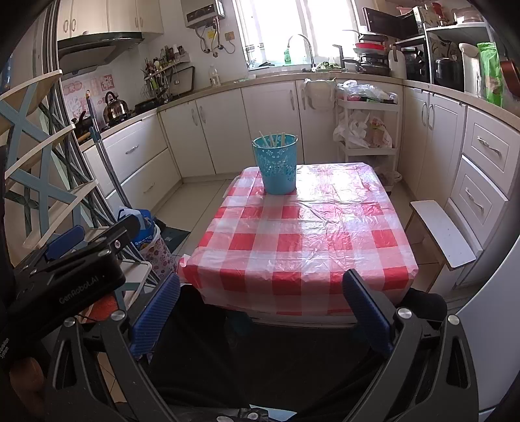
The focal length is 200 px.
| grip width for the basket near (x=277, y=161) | 11 centimetres |
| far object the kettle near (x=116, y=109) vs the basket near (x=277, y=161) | The kettle |
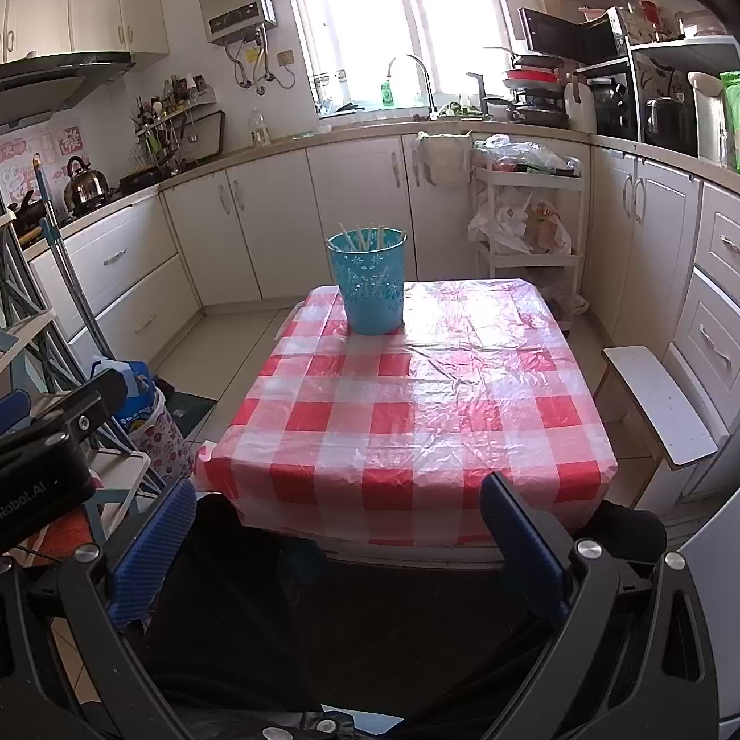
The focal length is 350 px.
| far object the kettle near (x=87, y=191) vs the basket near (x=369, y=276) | The kettle |
